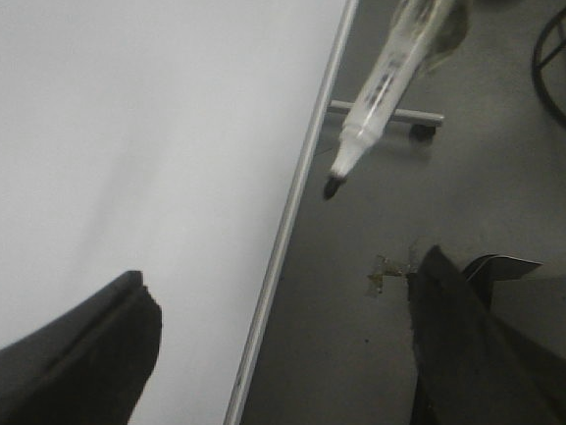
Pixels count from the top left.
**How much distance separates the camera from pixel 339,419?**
~103.2 centimeters.

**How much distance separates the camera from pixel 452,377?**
~9.4 centimeters.

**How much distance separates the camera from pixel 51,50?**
~32.2 centimeters.

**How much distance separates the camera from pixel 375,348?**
~106.9 centimeters.

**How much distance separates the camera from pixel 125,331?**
~9.2 centimeters.

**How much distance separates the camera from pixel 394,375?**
~104.1 centimeters.

